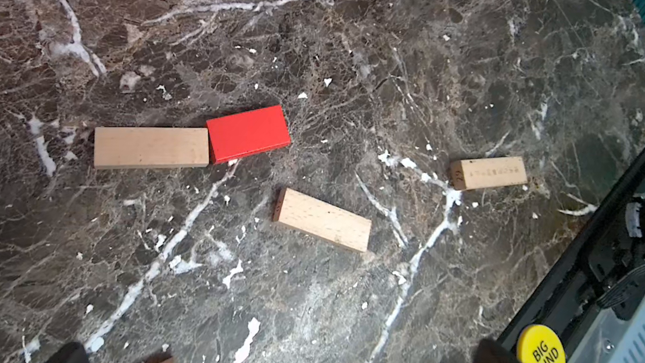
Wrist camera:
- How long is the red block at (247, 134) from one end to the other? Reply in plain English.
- I'd guess 0.061 m.
